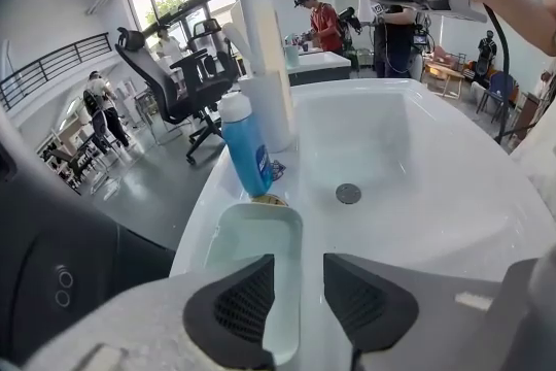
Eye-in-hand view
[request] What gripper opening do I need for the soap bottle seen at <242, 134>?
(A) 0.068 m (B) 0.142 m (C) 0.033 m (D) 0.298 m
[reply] C
